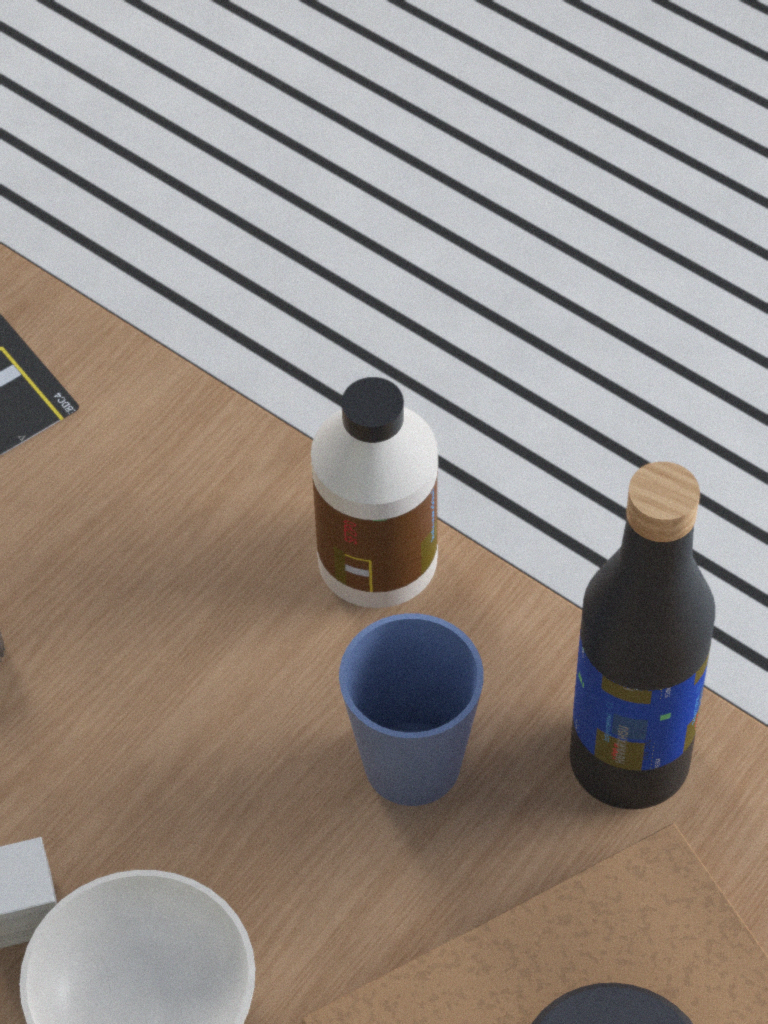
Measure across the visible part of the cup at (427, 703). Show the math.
Actual size: about 6.3 cm
Opposite edges: (352, 726), (481, 688)
Size in the image = sqrt((481 - 352)^2 + (726 - 688)^2) = 134 px
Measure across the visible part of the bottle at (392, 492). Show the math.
Actual size: about 6.1 cm
Opposite edges: (313, 492), (437, 492)
Size in the image = 437 - 313 = 124 px
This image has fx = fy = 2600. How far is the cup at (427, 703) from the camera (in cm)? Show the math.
Depth = focal length * actual size / size in the image = 2600 * 6.3 / 134 = 122.2 cm
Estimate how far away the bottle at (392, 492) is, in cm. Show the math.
Depth = focal length * actual size / size in the image = 2600 * 6.1 / 124 = 127.9 cm
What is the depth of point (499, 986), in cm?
119.3
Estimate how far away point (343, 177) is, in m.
2.480
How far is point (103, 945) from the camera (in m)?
1.230
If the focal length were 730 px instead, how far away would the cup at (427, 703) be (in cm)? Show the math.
Depth = focal length * actual size / size in the image = 730 * 6.3 / 134 = 34.3 cm
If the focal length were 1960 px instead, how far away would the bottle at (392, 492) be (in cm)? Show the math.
Depth = focal length * actual size / size in the image = 1960 * 6.1 / 124 = 96.4 cm
